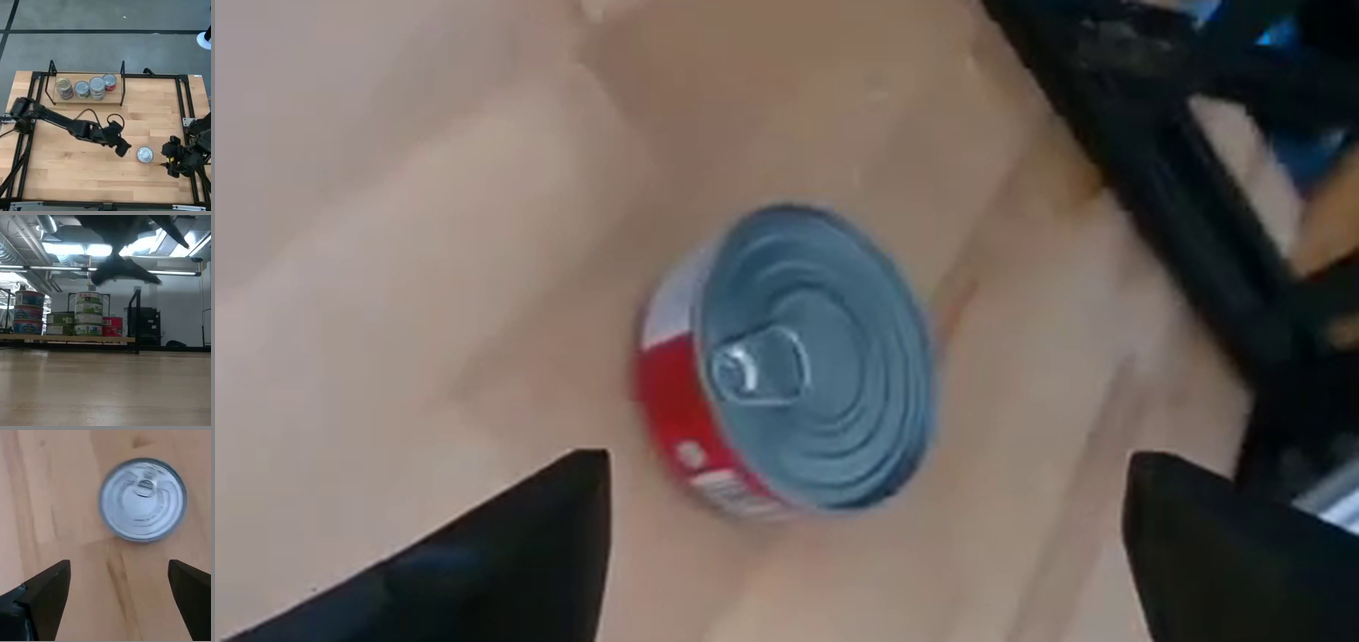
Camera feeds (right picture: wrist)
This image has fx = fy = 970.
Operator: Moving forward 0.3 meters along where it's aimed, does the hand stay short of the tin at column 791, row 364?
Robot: no
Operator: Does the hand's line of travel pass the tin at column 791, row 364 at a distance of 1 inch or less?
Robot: no
